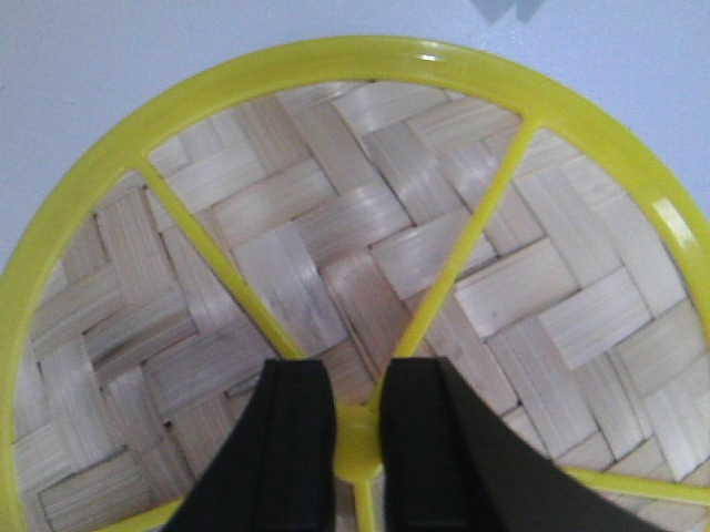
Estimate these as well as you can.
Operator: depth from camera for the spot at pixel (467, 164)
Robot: Its depth is about 15.8 centimetres.
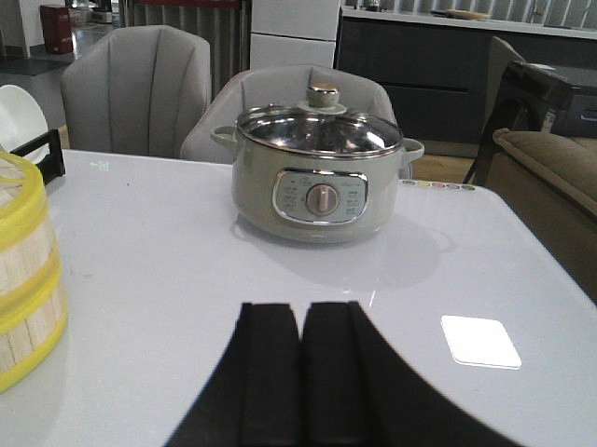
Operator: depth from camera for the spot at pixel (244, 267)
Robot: Its depth is about 57.5 centimetres.
